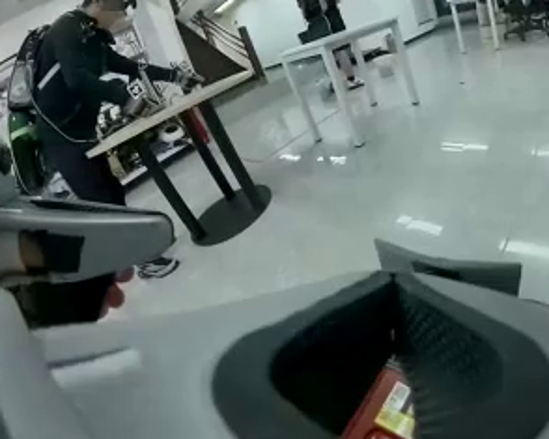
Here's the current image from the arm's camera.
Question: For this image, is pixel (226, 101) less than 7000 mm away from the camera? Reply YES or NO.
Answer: YES

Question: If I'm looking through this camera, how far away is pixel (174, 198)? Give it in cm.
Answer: Looks like 168.9 cm.

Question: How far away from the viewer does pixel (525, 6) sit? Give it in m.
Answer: I'd say 1.776 m.

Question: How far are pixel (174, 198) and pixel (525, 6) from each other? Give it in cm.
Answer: It comes to 422.1 cm.

